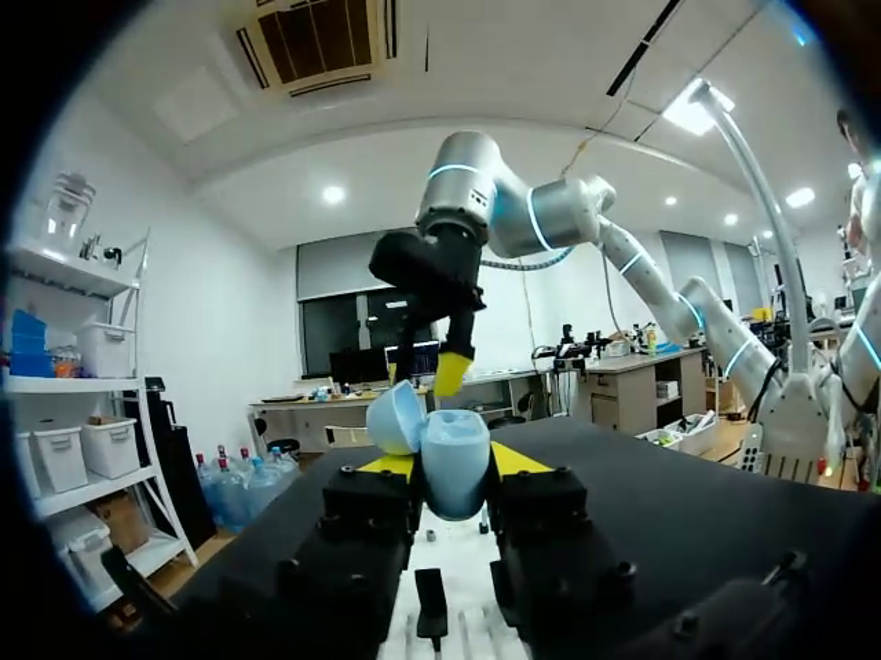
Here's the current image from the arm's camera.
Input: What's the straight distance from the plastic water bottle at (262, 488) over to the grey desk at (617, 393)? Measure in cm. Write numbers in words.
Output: two hundred twenty-three centimetres
